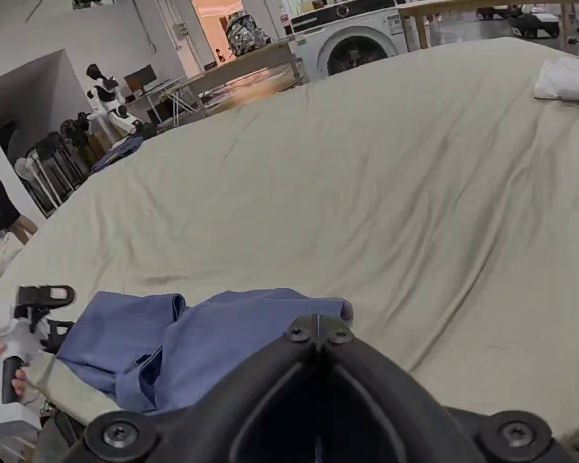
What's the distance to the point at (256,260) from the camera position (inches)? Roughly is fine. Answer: around 15 in
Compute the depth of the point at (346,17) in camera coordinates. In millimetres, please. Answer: around 1198 mm
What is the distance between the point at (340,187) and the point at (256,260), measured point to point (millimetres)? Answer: around 161 mm
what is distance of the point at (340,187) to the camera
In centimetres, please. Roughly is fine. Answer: around 41 cm
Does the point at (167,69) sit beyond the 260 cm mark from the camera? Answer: yes
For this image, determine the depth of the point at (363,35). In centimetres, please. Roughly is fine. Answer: around 125 cm
